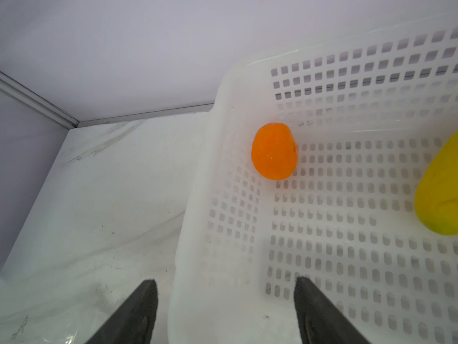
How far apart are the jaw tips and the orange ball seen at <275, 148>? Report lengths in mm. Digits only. 149
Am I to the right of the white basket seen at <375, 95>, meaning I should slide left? No.
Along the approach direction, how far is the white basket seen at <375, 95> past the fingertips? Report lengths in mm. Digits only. 149
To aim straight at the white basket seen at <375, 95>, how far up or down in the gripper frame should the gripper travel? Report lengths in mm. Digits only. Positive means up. 62
